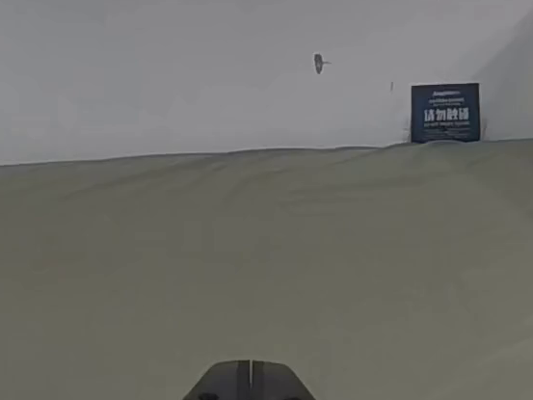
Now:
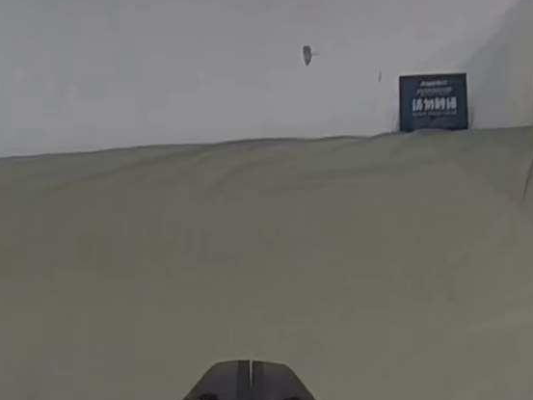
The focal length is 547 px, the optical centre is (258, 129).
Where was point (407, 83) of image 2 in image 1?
[418, 93]
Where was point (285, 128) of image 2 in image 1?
[295, 137]
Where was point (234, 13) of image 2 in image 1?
[244, 19]
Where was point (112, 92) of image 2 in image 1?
[118, 98]
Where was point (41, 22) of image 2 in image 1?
[47, 27]
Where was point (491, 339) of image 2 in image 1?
[511, 365]
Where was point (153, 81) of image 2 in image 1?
[161, 88]
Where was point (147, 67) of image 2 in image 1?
[155, 74]
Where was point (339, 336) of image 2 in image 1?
[356, 361]
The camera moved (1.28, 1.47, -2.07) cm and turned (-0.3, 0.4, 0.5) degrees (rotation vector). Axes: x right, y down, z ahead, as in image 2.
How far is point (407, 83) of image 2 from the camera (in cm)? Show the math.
In image 1: (418, 93)
Lens distortion: small
Corrected for the turn = (418, 93) rotated by (0.3, -0.4, -0.5) degrees = (414, 89)
Shift in x = 414 − 407 = 7 px, too small to triangulate
Depth ≈ 126.7 cm
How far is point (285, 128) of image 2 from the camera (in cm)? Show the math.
In image 1: (295, 137)
Lens distortion: small
Corrected for the turn = (295, 137) rotated by (0.3, -0.4, -0.5) degrees = (291, 134)
Shift in x = 291 − 285 = 6 px, too small to triangulate
Depth ≈ 127.5 cm
